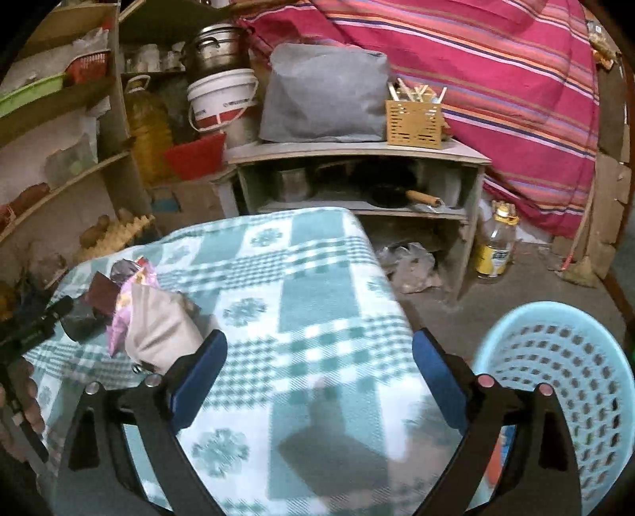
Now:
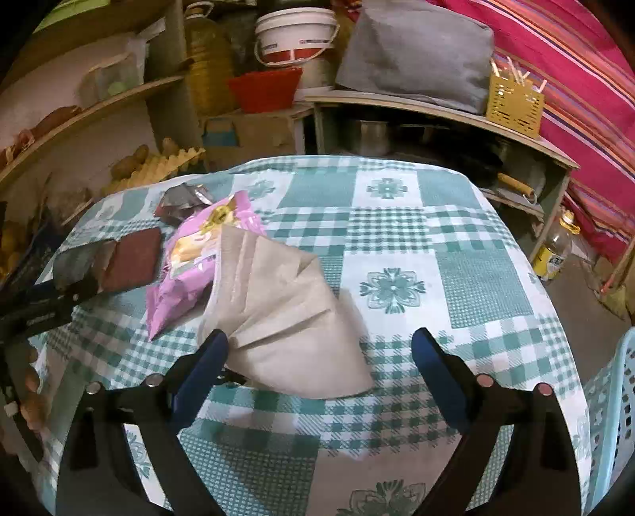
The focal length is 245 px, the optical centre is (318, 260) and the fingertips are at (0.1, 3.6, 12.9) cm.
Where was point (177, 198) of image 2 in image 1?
[123, 268]
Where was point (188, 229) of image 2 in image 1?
[125, 288]
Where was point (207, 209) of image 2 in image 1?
[135, 275]
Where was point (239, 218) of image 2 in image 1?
[147, 280]
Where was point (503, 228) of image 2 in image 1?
[358, 249]
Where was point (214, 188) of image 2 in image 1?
[150, 256]
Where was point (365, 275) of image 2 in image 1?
[229, 305]
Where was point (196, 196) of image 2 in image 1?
[134, 266]
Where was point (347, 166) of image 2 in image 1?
[240, 225]
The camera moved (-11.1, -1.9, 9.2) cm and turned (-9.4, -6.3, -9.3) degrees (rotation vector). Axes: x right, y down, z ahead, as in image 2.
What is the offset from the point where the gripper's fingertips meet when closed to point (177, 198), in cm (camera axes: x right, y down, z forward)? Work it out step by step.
Same point in image 1: (123, 268)
Lens distortion: too large to triangulate
Depth by eye ≈ 20.6 cm
Right of the camera ≈ -13.8 cm
Down from the camera ≈ -6.1 cm
From the fingertips = (right, down, depth) − fingertips = (-13.8, -6.1, 20.6) − (0.1, 3.6, 12.9) = (-13.9, -9.7, 7.7) cm
Would closing now pinch that exact spot? no
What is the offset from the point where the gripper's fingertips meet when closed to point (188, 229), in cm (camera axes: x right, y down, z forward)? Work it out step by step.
Same point in image 1: (125, 288)
Lens distortion: too large to triangulate
Depth by eye ≈ 16.8 cm
Right of the camera ≈ -10.0 cm
Down from the camera ≈ -2.4 cm
From the fingertips = (right, down, depth) − fingertips = (-10.0, -2.4, 16.8) − (0.1, 3.6, 12.9) = (-10.1, -6.0, 3.9) cm
Would closing now pinch that exact spot? no
